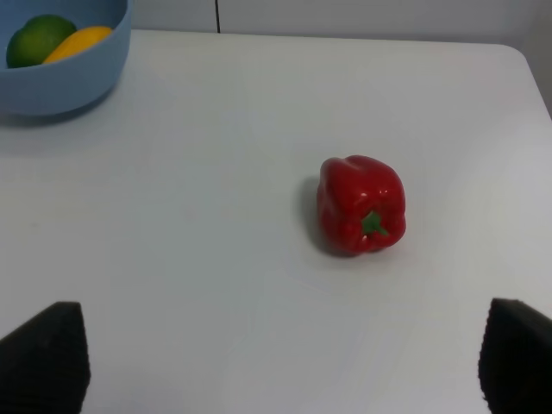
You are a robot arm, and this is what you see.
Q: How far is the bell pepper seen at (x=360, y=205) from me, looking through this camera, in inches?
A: 16.5 inches
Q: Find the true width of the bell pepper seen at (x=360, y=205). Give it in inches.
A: 3.0 inches
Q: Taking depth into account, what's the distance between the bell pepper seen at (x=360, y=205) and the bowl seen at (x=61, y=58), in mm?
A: 334 millimetres
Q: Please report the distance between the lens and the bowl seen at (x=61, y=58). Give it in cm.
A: 52.3 centimetres
